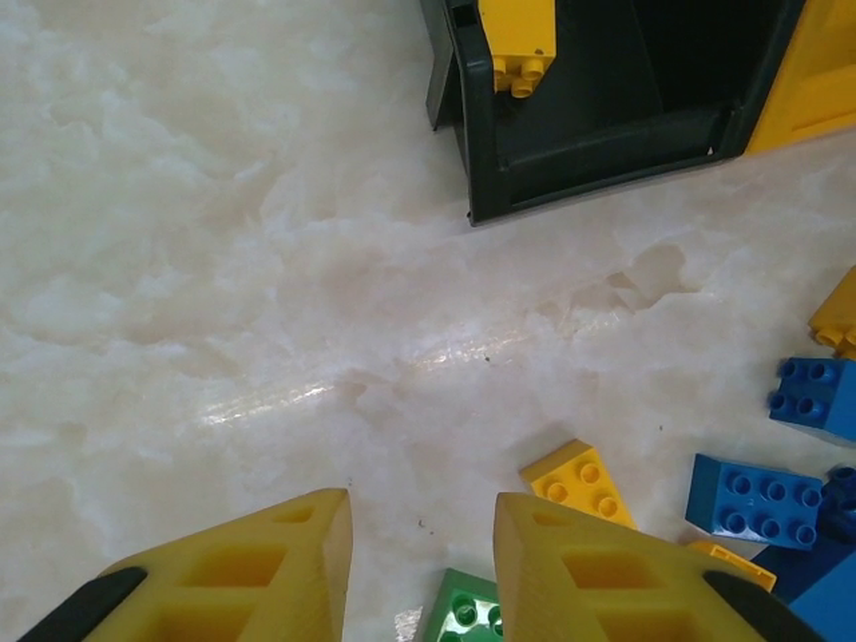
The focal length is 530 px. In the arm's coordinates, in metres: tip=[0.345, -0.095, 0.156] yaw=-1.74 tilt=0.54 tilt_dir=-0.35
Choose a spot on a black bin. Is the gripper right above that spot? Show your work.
Black bin: at (601, 161)
Spot straight below the gripper: (389, 426)
Gap right in the image ≈ 0.081 m
Gap up in the image ≈ 0.107 m
Image right, in the arm's axes = (cos(yaw), sin(yaw)) = (cos(-1.74), sin(-1.74)) = (-0.168, -0.986)
Image up, in the arm's axes = (-sin(yaw), cos(yaw)) = (0.986, -0.168)
Move = gap right × image right + gap up × image up = 0.081 × (-0.168, -0.986) + 0.107 × (0.986, -0.168) = (0.092, -0.098) m
Target = tip + move = (0.345, -0.095) + (0.092, -0.098) = (0.437, -0.193) m
Distance to move = √(0.092² + (-0.098)²) = 0.134 m
Lined up (within 0.02 m)? 0.134 ≥ 0.02, so no
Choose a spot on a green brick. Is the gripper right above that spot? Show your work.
Green brick: at (467, 609)
Spot straight below the gripper: (389, 426)
Gap right in the image ≈ 0.032 m
Gap up in the image ≈ -0.075 m
Image right, in the arm's axes = (cos(yaw), sin(yaw)) = (cos(-1.74), sin(-1.74)) = (-0.168, -0.986)
Image up, in the arm's axes = (-sin(yaw), cos(yaw)) = (0.986, -0.168)
Move = gap right × image right + gap up × image up = 0.032 × (-0.168, -0.986) + (-0.075) × (0.986, -0.168) = (-0.079, -0.019) m
Target = tip + move = (0.345, -0.095) + (-0.079, -0.019) = (0.266, -0.114) m
Distance to move = √((-0.079)² + (-0.019)²) = 0.081 m
Lined up (within 0.02 m)? 0.081 ≥ 0.02, so no
